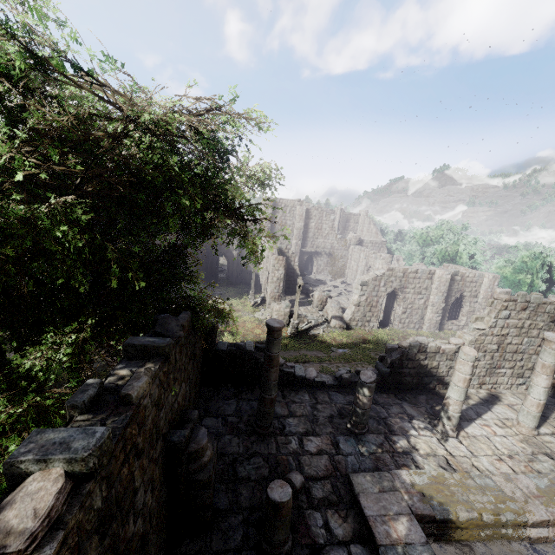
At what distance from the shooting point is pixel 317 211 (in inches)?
1666

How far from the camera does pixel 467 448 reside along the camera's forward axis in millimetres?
9805

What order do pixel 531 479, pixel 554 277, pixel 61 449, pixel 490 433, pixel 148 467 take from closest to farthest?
pixel 61 449 < pixel 148 467 < pixel 531 479 < pixel 490 433 < pixel 554 277

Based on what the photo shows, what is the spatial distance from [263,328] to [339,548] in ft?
56.6

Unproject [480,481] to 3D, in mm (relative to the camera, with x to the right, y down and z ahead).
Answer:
(5937, 5962, 8102)

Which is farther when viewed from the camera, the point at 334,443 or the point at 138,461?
the point at 334,443

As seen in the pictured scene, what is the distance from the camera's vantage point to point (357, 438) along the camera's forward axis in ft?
31.9

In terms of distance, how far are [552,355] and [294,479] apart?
10.3m

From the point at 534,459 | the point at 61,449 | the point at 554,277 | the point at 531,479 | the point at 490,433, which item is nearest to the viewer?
the point at 61,449

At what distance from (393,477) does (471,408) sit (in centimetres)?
646

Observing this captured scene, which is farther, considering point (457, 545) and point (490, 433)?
point (490, 433)

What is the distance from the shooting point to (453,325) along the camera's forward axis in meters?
26.5

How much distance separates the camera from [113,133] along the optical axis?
3.45 metres

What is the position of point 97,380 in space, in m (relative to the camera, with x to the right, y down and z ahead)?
(-2.60, 1.49, 4.02)

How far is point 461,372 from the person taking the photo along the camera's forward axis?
32.0ft

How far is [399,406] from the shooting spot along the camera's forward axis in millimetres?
11680

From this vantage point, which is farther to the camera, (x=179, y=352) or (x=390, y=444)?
(x=390, y=444)

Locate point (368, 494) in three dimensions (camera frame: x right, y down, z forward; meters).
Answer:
(2.41, 5.79, 7.39)

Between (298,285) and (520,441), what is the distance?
14403mm

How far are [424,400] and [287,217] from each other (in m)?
33.3

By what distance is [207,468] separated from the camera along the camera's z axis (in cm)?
630

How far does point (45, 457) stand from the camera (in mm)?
2693

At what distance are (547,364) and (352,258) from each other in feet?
112
